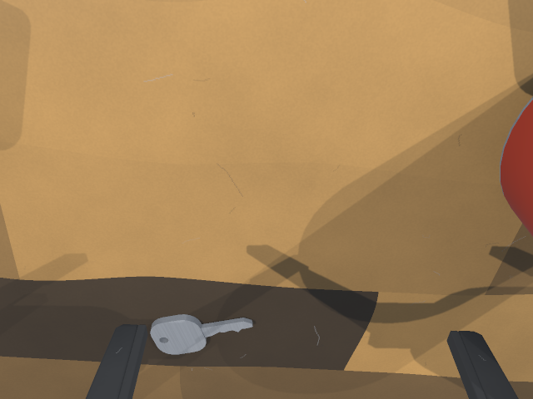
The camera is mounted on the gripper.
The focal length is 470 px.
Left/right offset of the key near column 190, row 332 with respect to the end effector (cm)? 3.9 cm left.
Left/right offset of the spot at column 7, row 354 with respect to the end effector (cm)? 12.5 cm left.
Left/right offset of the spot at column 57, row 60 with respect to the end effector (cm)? 6.9 cm left.
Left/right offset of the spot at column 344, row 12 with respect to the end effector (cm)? 1.2 cm right.
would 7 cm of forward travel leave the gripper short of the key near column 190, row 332 No.
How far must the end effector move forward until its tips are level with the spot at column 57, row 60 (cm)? Roughly 5.4 cm.
